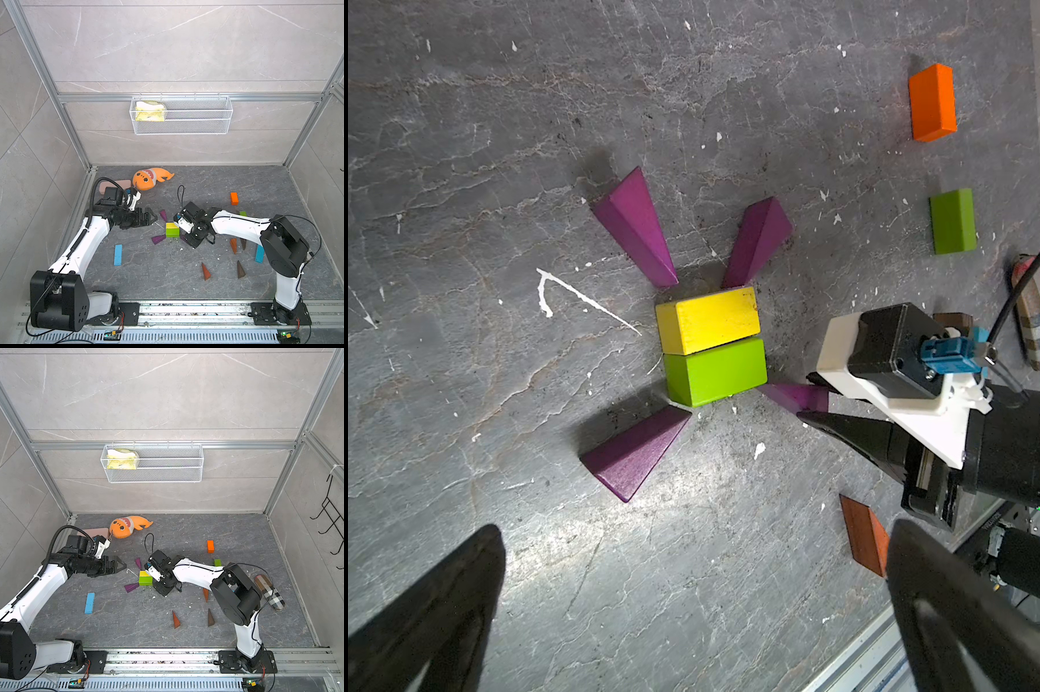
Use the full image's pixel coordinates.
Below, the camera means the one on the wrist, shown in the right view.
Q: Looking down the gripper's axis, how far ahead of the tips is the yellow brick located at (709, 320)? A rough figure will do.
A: Moving straight along its axis, the tool tip reaches the level of the yellow brick located at (709, 320) after 0.15 metres.
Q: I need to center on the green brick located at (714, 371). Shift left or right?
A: Measured against the claw, the green brick located at (714, 371) lies right.
